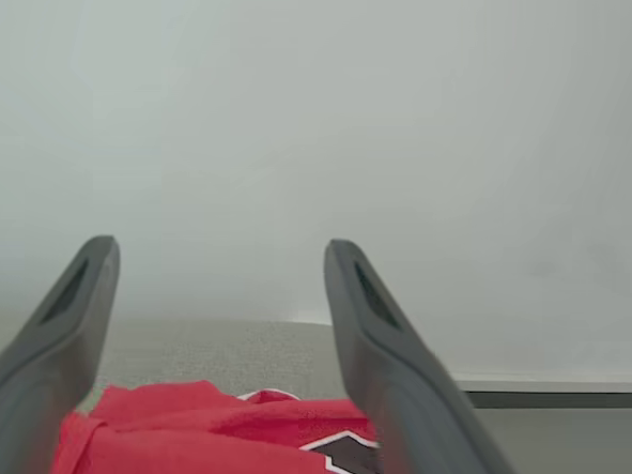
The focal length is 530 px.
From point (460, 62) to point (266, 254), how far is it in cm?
32.8

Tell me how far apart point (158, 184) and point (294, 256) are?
206mm

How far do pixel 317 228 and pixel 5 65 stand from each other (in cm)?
41.4

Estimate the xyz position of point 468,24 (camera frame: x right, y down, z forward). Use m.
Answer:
(0.166, -0.232, 0.583)

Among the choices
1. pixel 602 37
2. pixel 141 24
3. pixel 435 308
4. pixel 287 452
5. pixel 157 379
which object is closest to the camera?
pixel 287 452

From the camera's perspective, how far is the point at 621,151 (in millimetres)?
717

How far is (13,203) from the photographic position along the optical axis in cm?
58.4

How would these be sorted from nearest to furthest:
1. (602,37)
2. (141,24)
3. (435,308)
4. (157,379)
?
(157,379) < (141,24) < (602,37) < (435,308)

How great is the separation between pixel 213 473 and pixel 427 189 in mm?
507

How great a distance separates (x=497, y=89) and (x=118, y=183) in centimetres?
45.6

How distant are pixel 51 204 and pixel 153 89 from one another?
7.64 inches

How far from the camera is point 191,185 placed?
24.46 inches

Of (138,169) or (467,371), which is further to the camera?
(467,371)

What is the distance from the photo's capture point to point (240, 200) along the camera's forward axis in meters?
0.647

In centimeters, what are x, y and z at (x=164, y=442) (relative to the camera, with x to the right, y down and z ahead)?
(-7.3, 9.8, 25.7)

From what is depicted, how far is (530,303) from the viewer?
0.839 metres

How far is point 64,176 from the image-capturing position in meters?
0.579

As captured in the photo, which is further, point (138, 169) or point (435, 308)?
point (435, 308)

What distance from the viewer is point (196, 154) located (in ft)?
1.967

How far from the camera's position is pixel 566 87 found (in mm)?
651

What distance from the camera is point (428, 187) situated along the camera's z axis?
2.267 ft

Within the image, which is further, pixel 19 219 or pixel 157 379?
pixel 19 219

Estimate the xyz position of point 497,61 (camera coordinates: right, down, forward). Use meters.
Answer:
(0.204, -0.199, 0.615)
